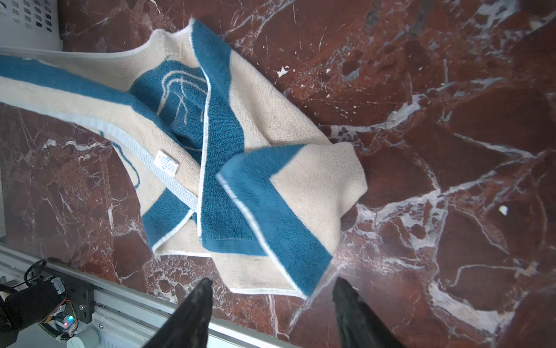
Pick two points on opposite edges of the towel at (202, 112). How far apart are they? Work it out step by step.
Real size: about 23.6 cm
Edges: (137, 194), (245, 60)
Size in pixels = sqrt((245 - 137)^2 + (194 - 60)^2) = 172 px
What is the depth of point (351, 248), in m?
0.214
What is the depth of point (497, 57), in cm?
16.6
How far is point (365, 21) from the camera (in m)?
0.196
